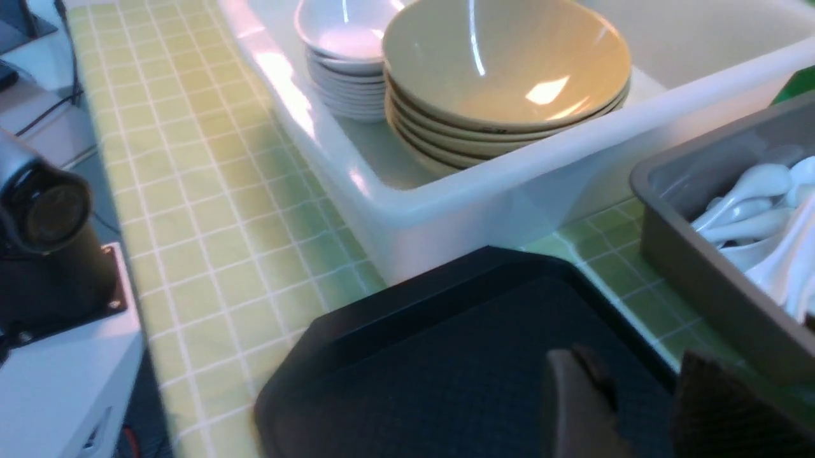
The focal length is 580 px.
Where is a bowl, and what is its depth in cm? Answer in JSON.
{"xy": [524, 59], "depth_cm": 59.1}
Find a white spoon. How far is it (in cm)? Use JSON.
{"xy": [765, 182], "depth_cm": 54.3}
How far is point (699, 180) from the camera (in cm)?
54.2
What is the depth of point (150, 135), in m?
0.69
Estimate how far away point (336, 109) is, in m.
0.67
